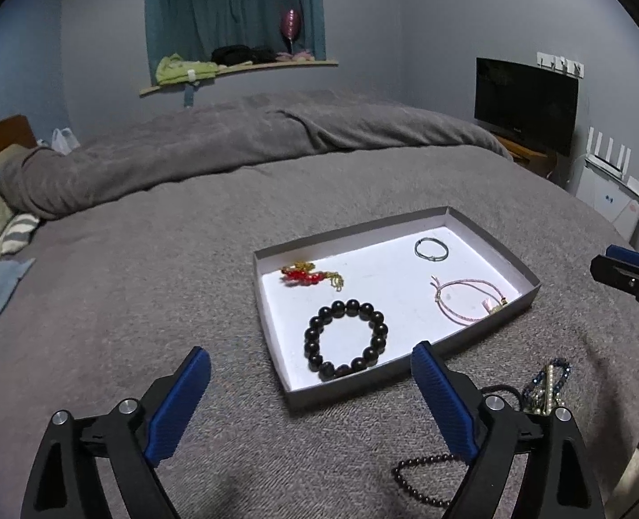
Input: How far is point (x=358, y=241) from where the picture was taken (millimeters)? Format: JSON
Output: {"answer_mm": 360}
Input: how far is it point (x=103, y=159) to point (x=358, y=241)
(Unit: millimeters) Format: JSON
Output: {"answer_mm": 883}
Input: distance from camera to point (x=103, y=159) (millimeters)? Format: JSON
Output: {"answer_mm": 661}
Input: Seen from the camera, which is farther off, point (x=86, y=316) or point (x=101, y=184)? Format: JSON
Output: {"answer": "point (x=101, y=184)"}
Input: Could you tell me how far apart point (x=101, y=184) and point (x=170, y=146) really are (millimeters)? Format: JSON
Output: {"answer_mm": 241}
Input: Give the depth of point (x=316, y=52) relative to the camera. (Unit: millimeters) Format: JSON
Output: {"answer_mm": 1849}
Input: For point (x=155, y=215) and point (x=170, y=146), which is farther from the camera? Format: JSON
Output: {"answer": "point (x=170, y=146)"}
